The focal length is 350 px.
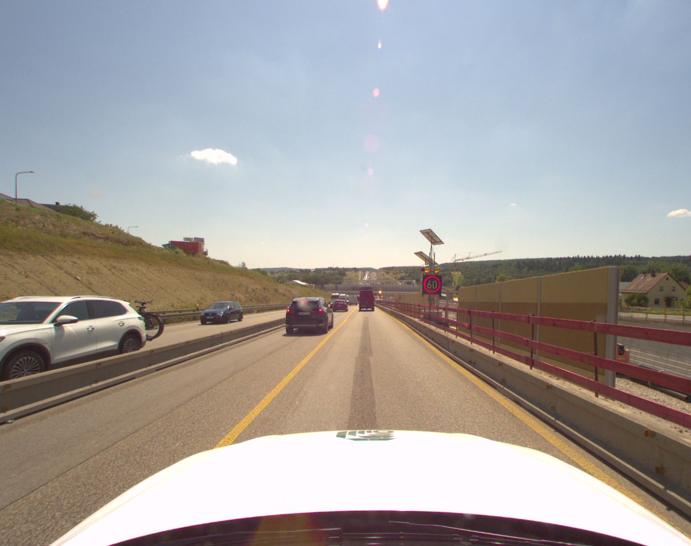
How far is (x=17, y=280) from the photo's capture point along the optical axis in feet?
68.8

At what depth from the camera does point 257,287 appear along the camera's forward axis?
72294mm

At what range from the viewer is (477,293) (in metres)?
26.2

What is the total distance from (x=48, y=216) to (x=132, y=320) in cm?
4605

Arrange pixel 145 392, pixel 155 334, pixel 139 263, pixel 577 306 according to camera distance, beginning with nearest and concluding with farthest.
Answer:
pixel 145 392 → pixel 155 334 → pixel 577 306 → pixel 139 263

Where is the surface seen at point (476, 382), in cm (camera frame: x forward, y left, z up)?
(609, -236, -194)

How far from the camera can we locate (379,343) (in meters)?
11.6

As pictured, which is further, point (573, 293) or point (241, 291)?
point (241, 291)

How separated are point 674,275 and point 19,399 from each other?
103688 mm

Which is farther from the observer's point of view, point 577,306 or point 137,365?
point 577,306

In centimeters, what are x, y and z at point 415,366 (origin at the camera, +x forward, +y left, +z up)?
(770, -159, -207)

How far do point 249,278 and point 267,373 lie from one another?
2809 inches

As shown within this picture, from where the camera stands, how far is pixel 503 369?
5.56 metres

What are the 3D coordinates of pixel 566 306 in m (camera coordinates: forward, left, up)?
(14.23, -9.28, -1.39)

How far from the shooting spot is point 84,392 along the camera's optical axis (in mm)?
5733

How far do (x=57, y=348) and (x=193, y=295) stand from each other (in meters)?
34.2

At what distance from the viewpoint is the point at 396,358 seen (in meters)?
8.72

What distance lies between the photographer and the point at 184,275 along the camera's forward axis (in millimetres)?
44677

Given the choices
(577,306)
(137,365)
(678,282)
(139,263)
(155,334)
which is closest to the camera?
(137,365)

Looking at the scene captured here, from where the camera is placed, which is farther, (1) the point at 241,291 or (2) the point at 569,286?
(1) the point at 241,291

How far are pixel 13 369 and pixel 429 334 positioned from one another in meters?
10.6

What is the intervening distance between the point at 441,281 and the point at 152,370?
2080cm

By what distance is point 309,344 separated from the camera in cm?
1179
